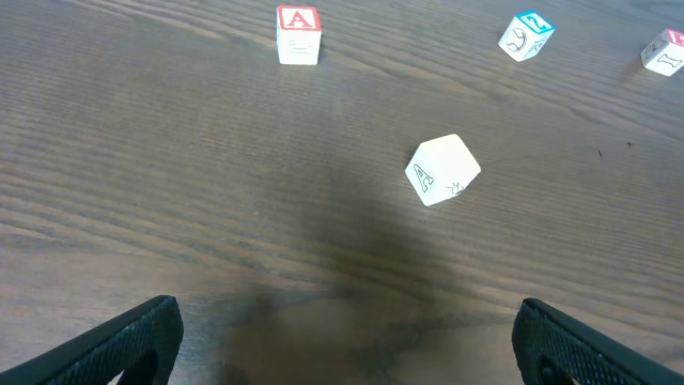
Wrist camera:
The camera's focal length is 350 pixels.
Which piece, right or left, would the block near (x=442, y=169) land in if the picture were sliced top to bottom at a point between the cube near (x=297, y=22) and the block near (x=442, y=169)?
A: right B: left
A: right

Suppose the wrist-camera picture is spun 180 degrees. Of the cube near (x=297, y=22) or the block near (x=442, y=169), which ends up closer to the image's bottom?
A: the block B: the cube
B: the cube

Which direction, right or left, must x grow across the image so that the cube near (x=297, y=22) gets a larger x than the block near (x=442, y=169)?
A: left B: right
A: left

If y increases upward from the bottom of the image, is the y of the cube near (x=297, y=22) minus the y of the block near (x=442, y=169) positive or negative?
A: positive B: negative
A: positive

